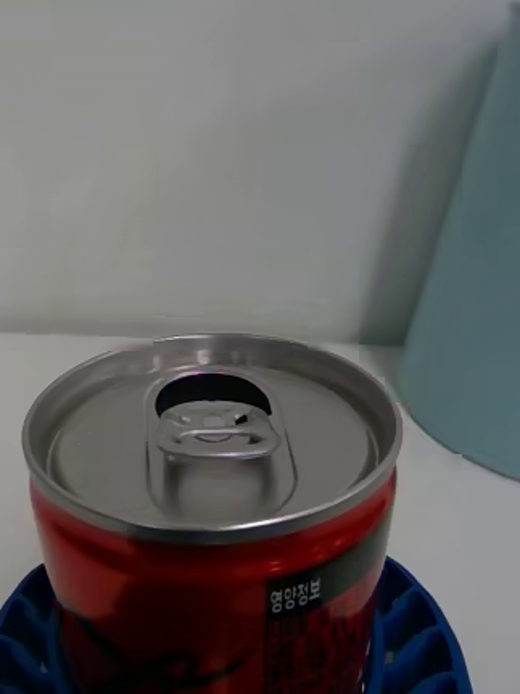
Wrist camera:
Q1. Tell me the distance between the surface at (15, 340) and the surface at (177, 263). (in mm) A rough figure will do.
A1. About 111 mm.

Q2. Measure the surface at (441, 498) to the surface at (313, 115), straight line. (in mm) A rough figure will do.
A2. About 225 mm.

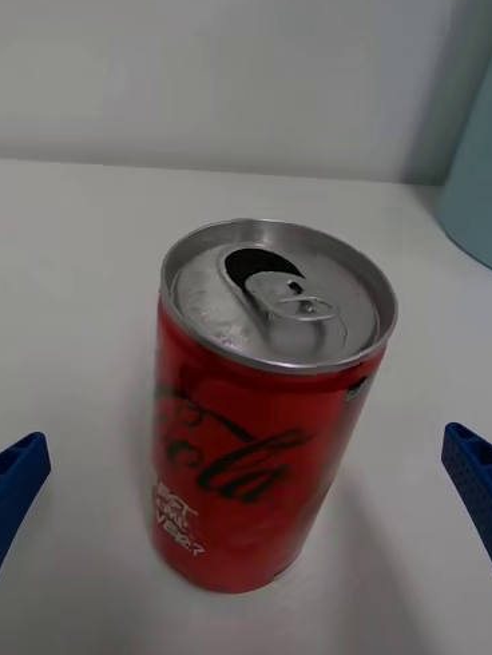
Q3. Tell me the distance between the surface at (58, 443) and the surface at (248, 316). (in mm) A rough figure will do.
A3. About 121 mm.

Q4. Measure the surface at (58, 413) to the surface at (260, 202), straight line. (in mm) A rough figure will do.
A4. About 210 mm.

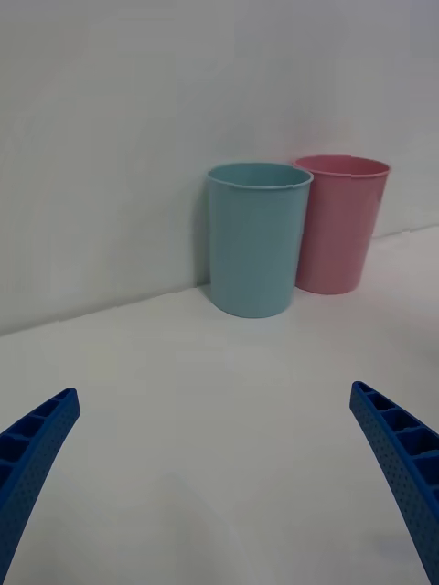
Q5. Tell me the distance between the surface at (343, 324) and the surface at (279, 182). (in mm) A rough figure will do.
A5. About 264 mm.

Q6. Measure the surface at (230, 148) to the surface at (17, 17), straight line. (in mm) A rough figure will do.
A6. About 324 mm.

